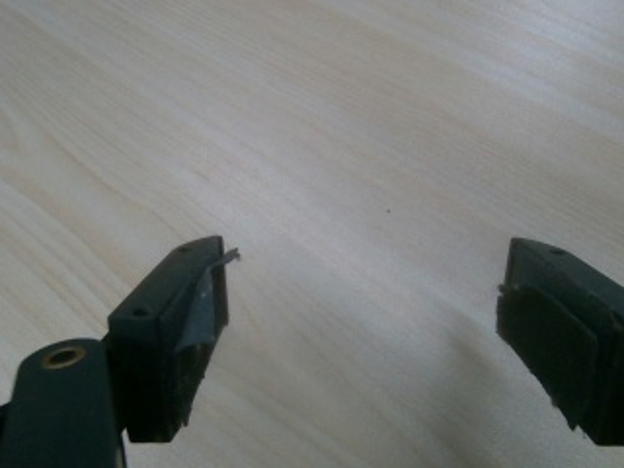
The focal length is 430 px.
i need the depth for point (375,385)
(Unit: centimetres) In camera coordinates, point (375,385) has a depth of 12.1 centimetres.
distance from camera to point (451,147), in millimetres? The estimated depth of point (451,147) from the camera is 153 millimetres.
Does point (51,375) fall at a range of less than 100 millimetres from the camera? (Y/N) Y
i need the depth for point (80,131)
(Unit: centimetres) From the lens, point (80,131) is about 16.9 centimetres away.
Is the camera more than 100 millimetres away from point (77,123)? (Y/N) Y
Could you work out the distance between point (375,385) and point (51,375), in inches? The distance separating point (375,385) and point (51,375) is roughly 3.3 inches.
